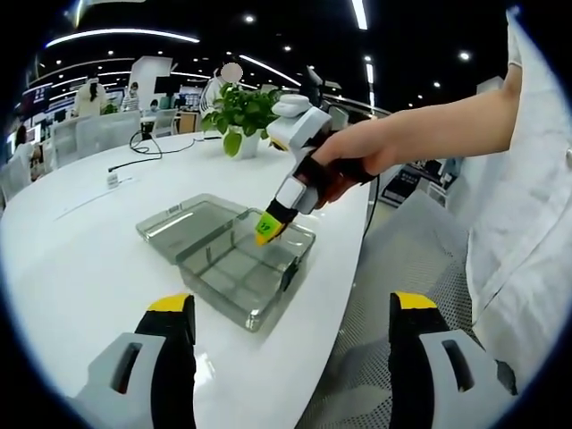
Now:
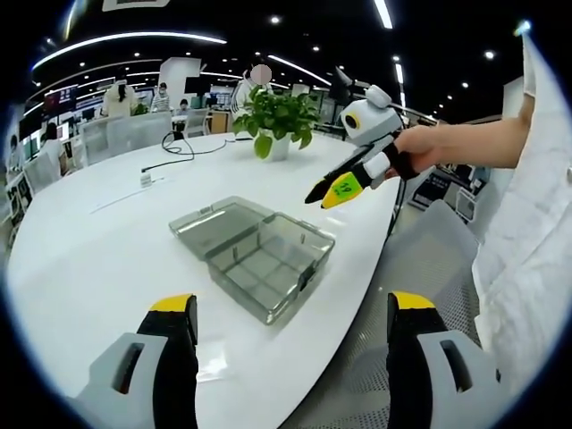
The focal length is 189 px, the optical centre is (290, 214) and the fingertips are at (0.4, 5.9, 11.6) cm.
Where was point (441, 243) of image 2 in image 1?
[424, 234]
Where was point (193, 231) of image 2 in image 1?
[163, 234]
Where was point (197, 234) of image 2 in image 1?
[168, 236]
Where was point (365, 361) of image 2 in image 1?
[351, 359]
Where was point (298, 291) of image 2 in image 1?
[282, 292]
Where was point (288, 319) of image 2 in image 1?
[273, 323]
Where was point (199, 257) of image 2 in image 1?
[170, 261]
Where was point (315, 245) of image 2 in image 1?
[295, 241]
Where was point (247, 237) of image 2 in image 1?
[220, 236]
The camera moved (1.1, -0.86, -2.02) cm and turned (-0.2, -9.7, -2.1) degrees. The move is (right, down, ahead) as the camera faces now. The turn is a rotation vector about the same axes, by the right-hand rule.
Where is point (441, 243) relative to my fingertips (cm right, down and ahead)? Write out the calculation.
In image 1: (424, 234)
Lens distortion: too large to triangulate
Estimated depth ~ 21.3 cm
Right of the camera ~ 22.5 cm
Down from the camera ~ 4.4 cm
From the fingertips = (right, down, depth) - fingertips = (22.5, 4.4, 21.3) - (0.4, 5.9, 11.6) = (22.1, -1.5, 9.7) cm
If I closed now, would that point be between the fingertips? no
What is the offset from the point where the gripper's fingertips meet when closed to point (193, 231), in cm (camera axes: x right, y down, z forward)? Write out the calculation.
In image 1: (163, 234)
Lens distortion: too large to triangulate
Estimated depth ~ 28.4 cm
Right of the camera ~ -16.1 cm
Down from the camera ~ 2.9 cm
From the fingertips = (right, down, depth) - fingertips = (-16.1, 2.9, 28.4) - (0.4, 5.9, 11.6) = (-16.5, -3.0, 16.8) cm
If I closed now, would that point be between the fingertips? no
